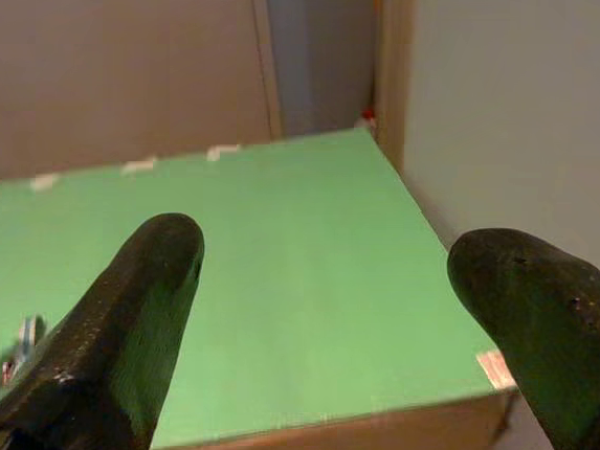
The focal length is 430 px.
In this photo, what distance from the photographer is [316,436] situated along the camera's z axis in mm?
273

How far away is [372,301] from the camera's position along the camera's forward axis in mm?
353

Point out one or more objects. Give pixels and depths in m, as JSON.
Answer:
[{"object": "keys", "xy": [21, 345], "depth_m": 0.346}]

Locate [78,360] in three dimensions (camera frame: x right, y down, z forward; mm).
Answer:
(-29, 18, 56)

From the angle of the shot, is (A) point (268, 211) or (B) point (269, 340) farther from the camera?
(A) point (268, 211)

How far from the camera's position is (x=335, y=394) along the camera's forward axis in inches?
11.42

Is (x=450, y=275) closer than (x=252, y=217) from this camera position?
Yes

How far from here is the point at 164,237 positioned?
0.289ft

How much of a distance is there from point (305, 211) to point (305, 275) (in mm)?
105

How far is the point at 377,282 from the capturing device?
37.1cm

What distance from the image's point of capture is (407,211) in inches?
17.85

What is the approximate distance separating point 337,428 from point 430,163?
0.278 metres

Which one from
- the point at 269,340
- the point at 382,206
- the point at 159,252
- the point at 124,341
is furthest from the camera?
the point at 382,206

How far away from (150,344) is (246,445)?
23.5 centimetres

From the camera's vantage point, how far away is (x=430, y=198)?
0.451 m

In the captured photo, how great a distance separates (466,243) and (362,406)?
220mm

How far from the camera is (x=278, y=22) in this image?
3.613ft

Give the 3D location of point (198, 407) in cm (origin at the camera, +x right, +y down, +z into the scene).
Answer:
(-7.0, 12.5, 29.2)
